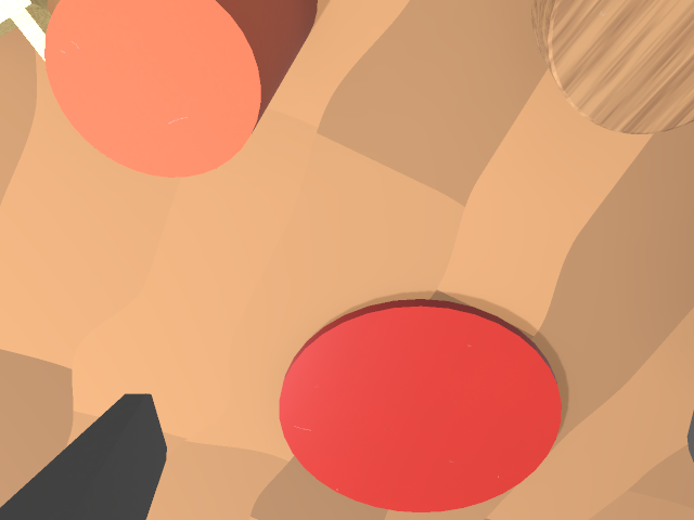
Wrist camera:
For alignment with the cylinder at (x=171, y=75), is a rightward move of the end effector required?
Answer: no
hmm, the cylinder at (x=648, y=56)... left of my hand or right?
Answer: That's right.
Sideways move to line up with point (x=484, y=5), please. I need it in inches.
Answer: Approximately 0.6 inches to the right.
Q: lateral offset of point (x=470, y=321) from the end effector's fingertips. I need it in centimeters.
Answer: Roughly 1.7 centimeters to the right.
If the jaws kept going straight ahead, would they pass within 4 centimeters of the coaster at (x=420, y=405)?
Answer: no
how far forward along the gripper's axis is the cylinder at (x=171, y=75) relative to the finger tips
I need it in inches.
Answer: Roughly 1.8 inches.
